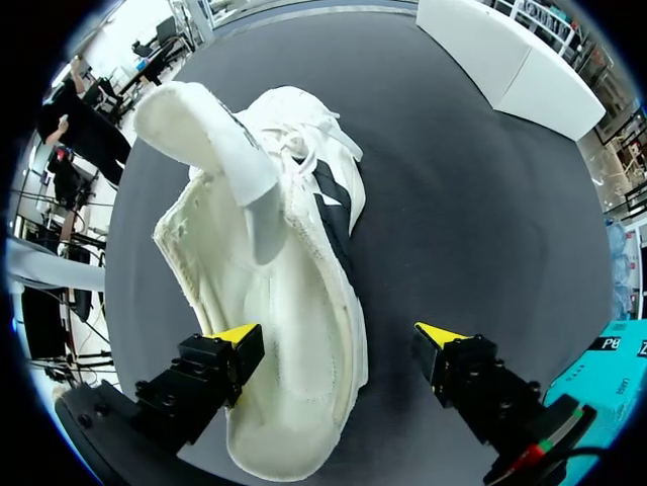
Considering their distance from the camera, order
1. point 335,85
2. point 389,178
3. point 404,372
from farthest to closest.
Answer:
point 335,85
point 389,178
point 404,372

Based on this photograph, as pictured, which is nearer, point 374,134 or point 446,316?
point 446,316

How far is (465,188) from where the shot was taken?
0.182 metres

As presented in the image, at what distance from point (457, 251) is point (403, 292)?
2.48 inches

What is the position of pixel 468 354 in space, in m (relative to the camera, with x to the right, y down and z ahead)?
(0.050, 0.041, 0.064)

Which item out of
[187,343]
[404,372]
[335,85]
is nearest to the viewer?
[187,343]

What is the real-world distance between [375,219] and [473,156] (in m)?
0.145

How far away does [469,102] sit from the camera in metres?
0.206

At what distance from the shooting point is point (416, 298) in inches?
6.56

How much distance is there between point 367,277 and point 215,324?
0.120 meters

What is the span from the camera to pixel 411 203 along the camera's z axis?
0.183 meters

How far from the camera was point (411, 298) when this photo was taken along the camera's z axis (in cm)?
16.7

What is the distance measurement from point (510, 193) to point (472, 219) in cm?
7.3

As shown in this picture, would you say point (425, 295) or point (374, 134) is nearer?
point (425, 295)

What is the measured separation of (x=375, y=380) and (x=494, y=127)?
13.25 inches

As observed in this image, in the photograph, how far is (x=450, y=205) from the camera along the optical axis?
18.0 cm

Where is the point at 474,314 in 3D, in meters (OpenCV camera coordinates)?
(0.124, 0.059, 0.159)

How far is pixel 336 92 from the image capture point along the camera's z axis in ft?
0.713

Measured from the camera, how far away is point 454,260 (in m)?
0.170

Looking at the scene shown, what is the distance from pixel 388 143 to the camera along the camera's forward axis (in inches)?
7.72

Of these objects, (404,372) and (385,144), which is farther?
(385,144)

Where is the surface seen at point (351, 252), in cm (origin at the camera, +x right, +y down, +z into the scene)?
(1.1, 0.3, 17.7)

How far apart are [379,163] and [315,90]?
14.5 centimetres
